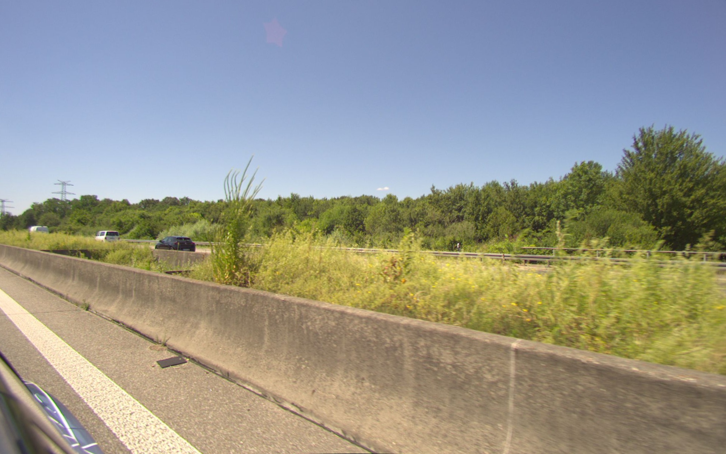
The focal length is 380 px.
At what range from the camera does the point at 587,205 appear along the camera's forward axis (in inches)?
1412

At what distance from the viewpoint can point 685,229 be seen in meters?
29.7

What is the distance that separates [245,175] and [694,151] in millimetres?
40453

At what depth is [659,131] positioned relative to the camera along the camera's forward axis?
31.9 m

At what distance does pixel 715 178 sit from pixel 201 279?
128ft

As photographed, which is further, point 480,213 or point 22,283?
point 480,213

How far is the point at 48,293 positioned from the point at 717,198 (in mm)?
40613

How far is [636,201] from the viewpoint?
107 feet

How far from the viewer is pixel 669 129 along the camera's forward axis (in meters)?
32.5

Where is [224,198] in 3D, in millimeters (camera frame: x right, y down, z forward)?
(-1614, -317, 4580)

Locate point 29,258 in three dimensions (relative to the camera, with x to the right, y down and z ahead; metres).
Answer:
(-10.40, 1.03, 11.97)

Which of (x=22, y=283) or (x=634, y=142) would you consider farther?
(x=634, y=142)

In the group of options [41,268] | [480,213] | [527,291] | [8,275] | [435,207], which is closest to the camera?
[527,291]

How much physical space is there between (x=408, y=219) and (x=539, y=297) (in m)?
47.8

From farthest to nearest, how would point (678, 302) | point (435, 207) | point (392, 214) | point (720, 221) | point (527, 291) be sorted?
1. point (392, 214)
2. point (435, 207)
3. point (720, 221)
4. point (527, 291)
5. point (678, 302)

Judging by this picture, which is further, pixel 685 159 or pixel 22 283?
pixel 685 159

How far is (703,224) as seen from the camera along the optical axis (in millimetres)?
28907

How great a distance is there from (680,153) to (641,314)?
39.4m

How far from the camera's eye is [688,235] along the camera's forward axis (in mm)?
31056

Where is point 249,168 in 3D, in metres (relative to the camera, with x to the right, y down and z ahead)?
(-1.30, -0.68, 4.58)

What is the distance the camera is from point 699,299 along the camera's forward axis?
225cm

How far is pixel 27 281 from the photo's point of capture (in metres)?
11.1

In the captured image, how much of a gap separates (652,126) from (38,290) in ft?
138
